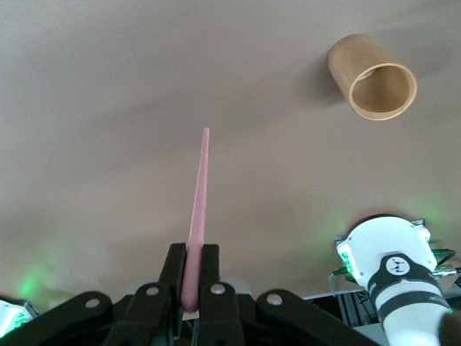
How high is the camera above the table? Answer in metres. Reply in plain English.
It's 0.524 m up.
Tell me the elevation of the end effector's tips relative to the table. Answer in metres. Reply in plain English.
The drop is 0.419 m.
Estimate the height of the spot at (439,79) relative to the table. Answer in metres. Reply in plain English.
Its height is 0.000 m.
